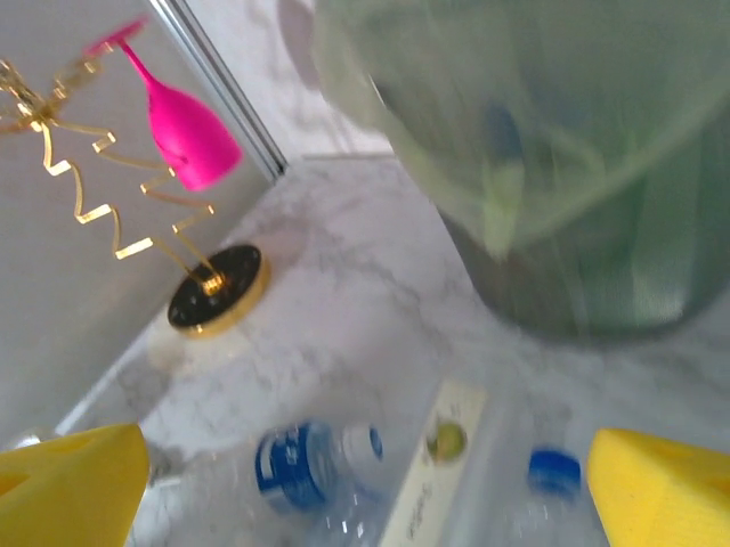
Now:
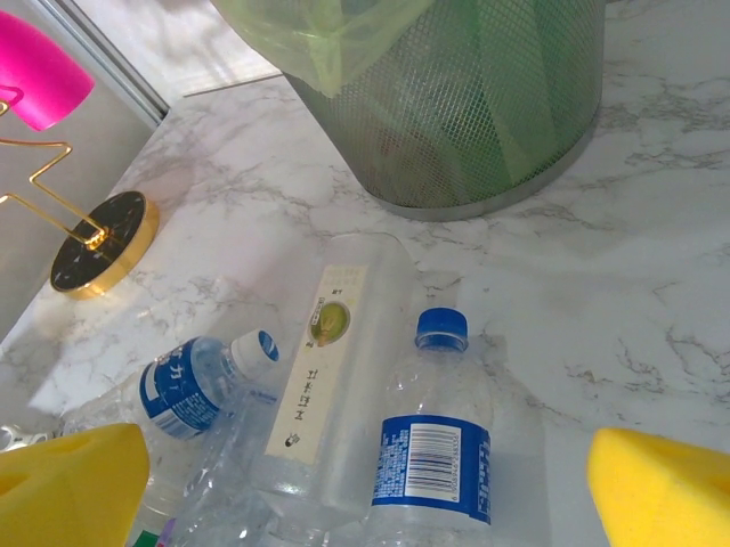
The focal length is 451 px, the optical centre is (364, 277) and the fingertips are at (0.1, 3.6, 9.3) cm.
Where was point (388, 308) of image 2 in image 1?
[501, 436]
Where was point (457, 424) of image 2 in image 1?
out of view
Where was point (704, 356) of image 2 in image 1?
out of view
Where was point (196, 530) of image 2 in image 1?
out of view
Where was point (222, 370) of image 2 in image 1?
[332, 459]
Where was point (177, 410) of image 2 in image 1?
[287, 492]
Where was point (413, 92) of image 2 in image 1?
[562, 248]
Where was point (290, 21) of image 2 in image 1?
[470, 187]
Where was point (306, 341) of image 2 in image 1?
[421, 454]
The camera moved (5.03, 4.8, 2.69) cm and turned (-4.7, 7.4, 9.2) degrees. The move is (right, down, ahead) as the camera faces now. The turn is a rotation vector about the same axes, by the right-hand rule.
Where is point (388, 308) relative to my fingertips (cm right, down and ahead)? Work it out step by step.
Same point in image 1: (501, 436)
Lens distortion: small
Corrected for the turn = (501, 436) rotated by (4.7, -7.4, -9.2) degrees = (457, 373)
Parallax in x = 457 − 388 = 69 px
Pixels from centre = 457 − 364 = 93 px
Depth = (focal length × move right − pixels from centre × move ahead) ÷ parallax = (451 × 5.03 − 93 × 2.69) ÷ 69 = (2268.53 − 250.17) ÷ 69 = 2018.36 ÷ 69 = 29.3 cm
Right of the camera = (x − centre x) × depth ÷ focal length = (388 − 364) × 29.3 ÷ 451 = 1.6 cm
Down from the camera = (y − centre y) × depth ÷ focal length = (308 − 277) × 29.3 ÷ 451 = 2.0 cm
From the fingertips = (right, down, depth) − fingertips = (1.6, 2.0, 29.3) − (0.1, 3.6, 9.3) = (1.5, -1.6, 20.0) cm
Between the fingers? no
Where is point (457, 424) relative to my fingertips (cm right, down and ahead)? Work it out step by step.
Same point in image 1: out of view, so can't triangulate
Depth ≈ 21.6 cm
Right of the camera = (x − centre x) × depth ÷ focal length = (457 − 364) × 21.6 ÷ 451 = 4.5 cm
Down from the camera = (y − centre y) × depth ÷ focal length = (424 − 277) × 21.6 ÷ 451 = 7.0 cm
From the fingertips = (right, down, depth) − fingertips = (4.5, 7.0, 21.6) − (0.1, 3.6, 9.3) = (4.4, 3.4, 12.3) cm
Between the fingers? no
